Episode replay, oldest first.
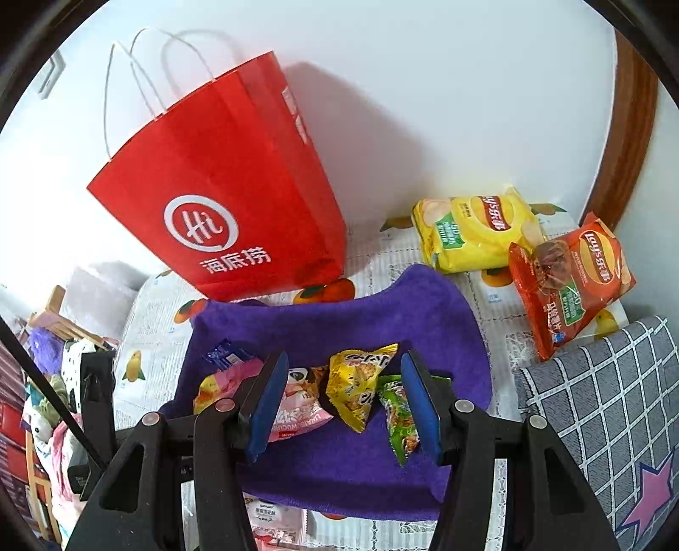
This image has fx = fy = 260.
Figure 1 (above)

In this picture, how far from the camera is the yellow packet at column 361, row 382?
Around 21.6 cm.

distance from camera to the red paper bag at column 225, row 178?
Somewhere near 18.9 cm.

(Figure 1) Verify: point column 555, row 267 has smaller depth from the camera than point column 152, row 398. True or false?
true

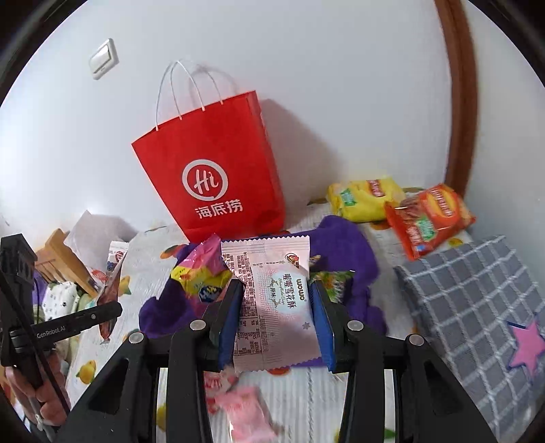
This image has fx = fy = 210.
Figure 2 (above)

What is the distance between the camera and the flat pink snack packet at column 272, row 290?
11.3 cm from the camera.

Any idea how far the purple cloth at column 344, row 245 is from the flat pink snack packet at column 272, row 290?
Close to 24.2 cm.

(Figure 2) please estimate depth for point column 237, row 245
The depth is 12.8 cm.

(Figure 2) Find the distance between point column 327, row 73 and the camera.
Looks like 31.3 cm.

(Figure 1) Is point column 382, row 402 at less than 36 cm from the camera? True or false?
true

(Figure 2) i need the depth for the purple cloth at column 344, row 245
Its depth is about 32.8 cm.

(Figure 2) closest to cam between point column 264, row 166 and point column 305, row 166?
Point column 264, row 166 sits closer.

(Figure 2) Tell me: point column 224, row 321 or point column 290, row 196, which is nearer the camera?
It looks like point column 224, row 321 is nearer.

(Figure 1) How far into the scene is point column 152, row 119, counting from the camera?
It's about 21.1 cm away.

